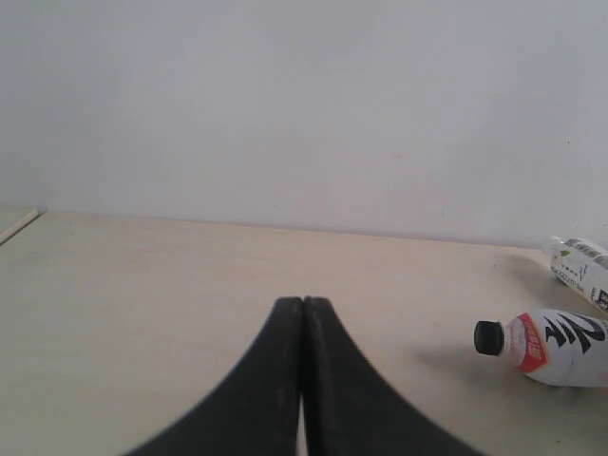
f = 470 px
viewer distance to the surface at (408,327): 0.513 m
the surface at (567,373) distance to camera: 0.394 m
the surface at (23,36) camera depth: 0.601 m
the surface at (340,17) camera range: 0.579 m
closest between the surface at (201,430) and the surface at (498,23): The surface at (201,430)
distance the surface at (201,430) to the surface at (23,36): 0.684 m
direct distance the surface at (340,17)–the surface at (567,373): 0.450 m
